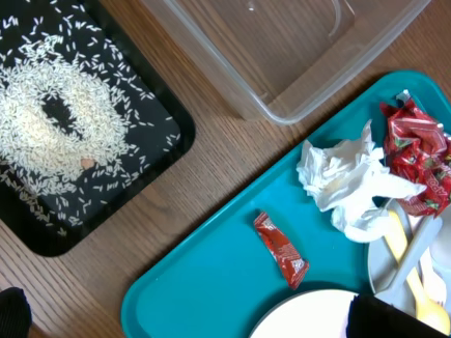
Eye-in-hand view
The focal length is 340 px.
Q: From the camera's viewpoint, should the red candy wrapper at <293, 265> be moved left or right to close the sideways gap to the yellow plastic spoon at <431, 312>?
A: right
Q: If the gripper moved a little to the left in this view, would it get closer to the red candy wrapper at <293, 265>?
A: no
